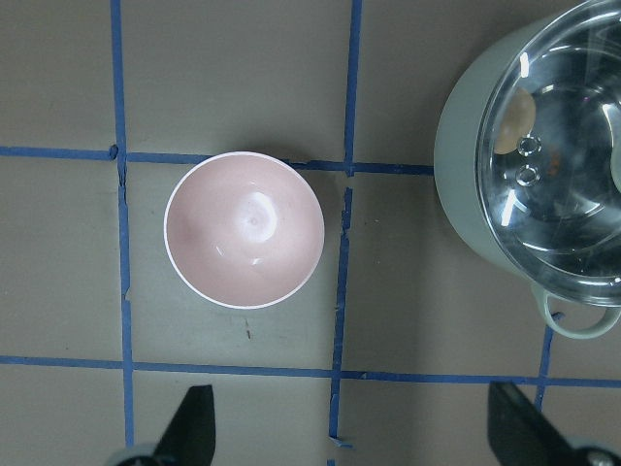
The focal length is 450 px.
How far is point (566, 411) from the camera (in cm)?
52.9
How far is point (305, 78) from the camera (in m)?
0.46
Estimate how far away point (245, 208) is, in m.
0.47
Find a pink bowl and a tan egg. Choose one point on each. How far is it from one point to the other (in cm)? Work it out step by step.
Pink bowl: pixel (245, 218), depth ~ 47.5 cm
Tan egg: pixel (518, 120), depth ~ 39.7 cm
Difference across the image ~ 26.8 cm
Depth difference = 47.5 - 39.7 = 7.8 cm
Distance = sqrt(difference across the image**2 + depth difference**2) = sqrt(26.8**2 + 7.8**2) = 27.9 cm
